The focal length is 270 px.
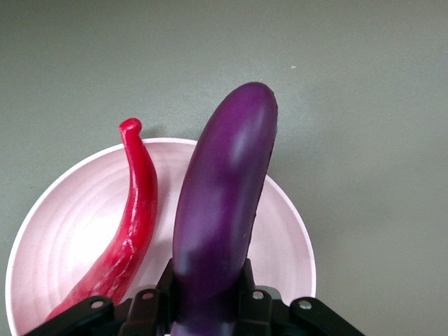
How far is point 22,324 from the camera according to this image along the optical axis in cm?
16.9

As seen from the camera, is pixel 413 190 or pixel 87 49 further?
pixel 413 190

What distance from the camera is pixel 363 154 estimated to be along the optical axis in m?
0.209

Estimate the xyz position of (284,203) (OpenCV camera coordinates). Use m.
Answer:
(0.039, 0.022, 0.181)

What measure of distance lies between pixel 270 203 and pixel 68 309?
0.416ft

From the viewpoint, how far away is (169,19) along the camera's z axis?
0.194 metres

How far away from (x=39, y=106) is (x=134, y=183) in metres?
0.094

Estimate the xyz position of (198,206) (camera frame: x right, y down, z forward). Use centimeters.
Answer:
(-1.3, 1.6, 12.4)

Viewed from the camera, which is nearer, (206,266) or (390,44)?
(206,266)

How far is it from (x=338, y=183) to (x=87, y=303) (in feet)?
0.592

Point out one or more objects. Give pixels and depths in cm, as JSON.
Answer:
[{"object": "red chili pepper", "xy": [129, 227], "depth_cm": 17.1}, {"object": "plate", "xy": [63, 232], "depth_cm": 18.2}, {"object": "eggplant", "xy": [220, 196], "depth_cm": 12.1}]

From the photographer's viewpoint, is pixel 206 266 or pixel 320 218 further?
pixel 320 218

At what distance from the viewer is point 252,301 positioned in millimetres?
112

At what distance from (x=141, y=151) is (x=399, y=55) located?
8.06 inches

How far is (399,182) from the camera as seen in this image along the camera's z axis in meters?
0.213

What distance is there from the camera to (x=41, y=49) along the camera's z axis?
7.41 inches

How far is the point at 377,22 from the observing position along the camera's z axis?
0.204 metres

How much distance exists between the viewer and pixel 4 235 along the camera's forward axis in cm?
19.1
